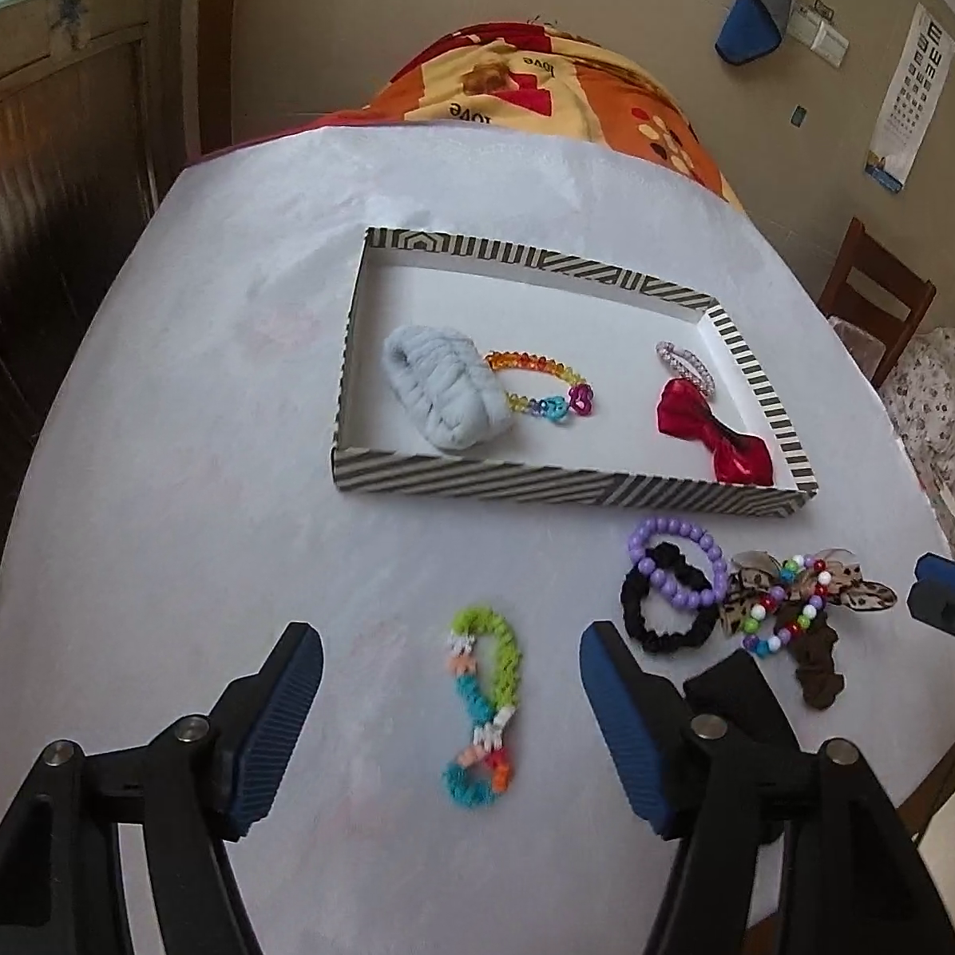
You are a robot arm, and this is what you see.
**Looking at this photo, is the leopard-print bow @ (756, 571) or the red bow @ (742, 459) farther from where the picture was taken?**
the red bow

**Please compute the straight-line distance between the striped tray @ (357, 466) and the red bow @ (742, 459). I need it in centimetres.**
26.8 cm

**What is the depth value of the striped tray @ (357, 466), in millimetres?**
237 mm

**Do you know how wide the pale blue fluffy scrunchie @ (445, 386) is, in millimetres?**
53 mm

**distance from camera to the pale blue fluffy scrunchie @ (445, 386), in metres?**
0.262 m

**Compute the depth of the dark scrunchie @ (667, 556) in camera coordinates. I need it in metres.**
0.261 m

